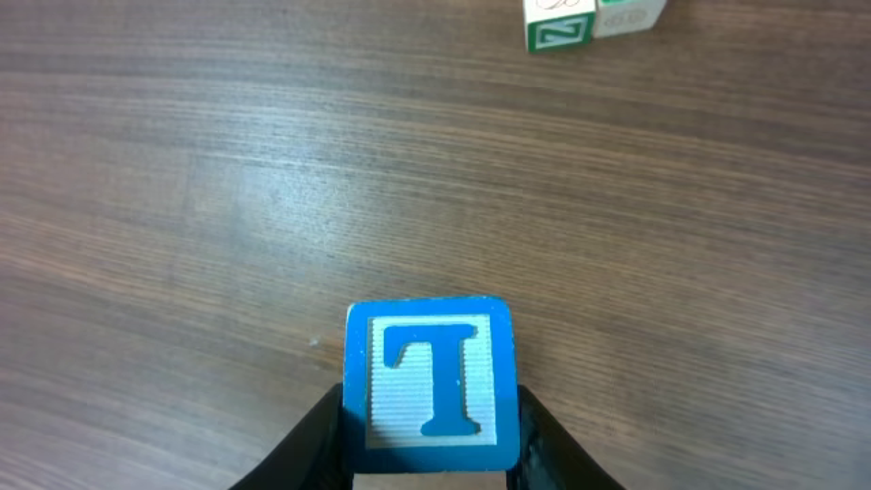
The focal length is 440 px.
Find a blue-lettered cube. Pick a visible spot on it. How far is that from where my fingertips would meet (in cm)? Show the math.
Where the fingertips would meet: at (430, 406), depth ≈ 9.5 cm
Blue-lettered cube: at (430, 421), depth ≈ 8.0 cm
Forward = object depth - fingertip depth = 8.0 - 9.5 = -1.5 cm
Right of the fingertips ≈ 0.0 cm
Down from the fingertips ≈ -0.3 cm
Straight-line distance = sqrt(forward^2 + right^2 + down^2) = sqrt((-1.5)^2 + 0.0^2 + (-0.3)^2) = 1.5 cm
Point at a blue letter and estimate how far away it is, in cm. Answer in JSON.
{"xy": [442, 335], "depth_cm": 8.4}
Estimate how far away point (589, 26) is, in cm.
20.7
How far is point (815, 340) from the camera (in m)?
0.196
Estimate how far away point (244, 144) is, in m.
0.264
